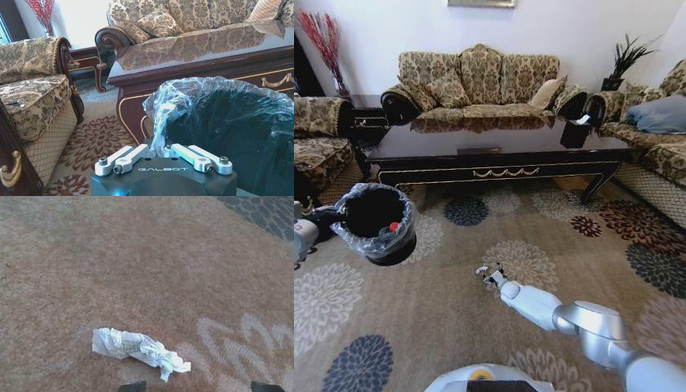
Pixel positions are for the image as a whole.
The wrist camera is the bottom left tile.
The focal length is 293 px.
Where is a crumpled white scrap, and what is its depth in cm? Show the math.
Pixel: (140, 348)
Opposite edges: (92, 332), (187, 371)
Span in pixels = √((187 - 92)² + (371 - 332)²) = 103 px
Real span ≈ 7.6 cm
Distance = focal length × real span / span in pixels = 293 × 7.6 / 103 = 21.6 cm
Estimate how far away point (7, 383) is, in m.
0.188
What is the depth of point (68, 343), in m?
0.224
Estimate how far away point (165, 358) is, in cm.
23.1
